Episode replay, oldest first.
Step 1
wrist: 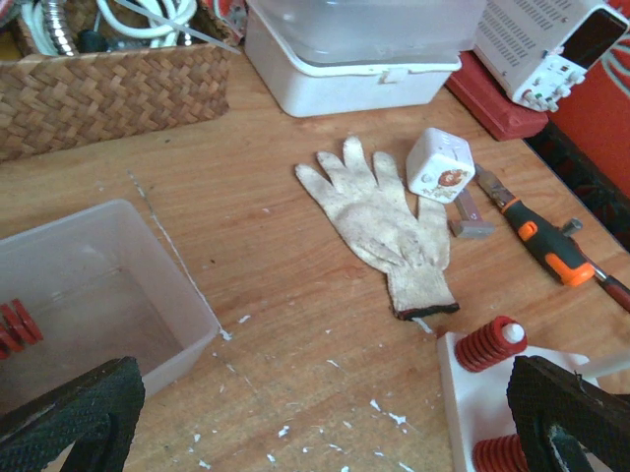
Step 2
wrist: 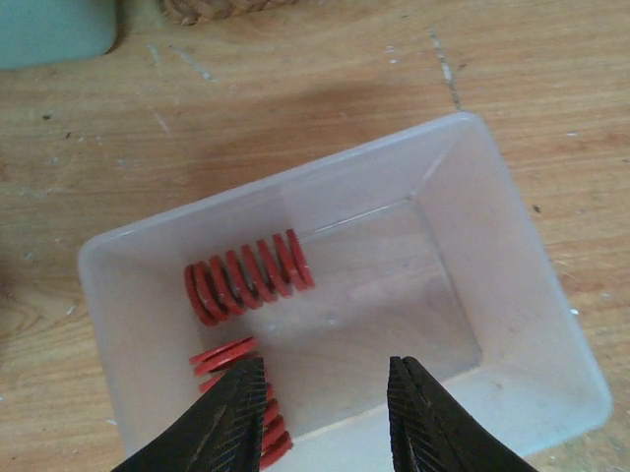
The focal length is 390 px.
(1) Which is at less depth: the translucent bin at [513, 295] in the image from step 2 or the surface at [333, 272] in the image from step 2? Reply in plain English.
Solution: It's the translucent bin at [513, 295] in the image from step 2.
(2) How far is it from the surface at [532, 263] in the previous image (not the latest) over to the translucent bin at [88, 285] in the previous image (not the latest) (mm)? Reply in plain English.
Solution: 447 mm
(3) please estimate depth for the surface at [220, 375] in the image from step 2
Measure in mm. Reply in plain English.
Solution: Around 161 mm.
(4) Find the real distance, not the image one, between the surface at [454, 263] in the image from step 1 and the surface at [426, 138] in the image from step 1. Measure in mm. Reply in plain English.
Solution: Looks like 140 mm.
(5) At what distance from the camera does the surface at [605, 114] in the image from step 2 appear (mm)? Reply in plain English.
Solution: The depth is 209 mm.
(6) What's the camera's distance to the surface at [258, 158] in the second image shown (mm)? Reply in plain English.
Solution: Its depth is about 206 mm.
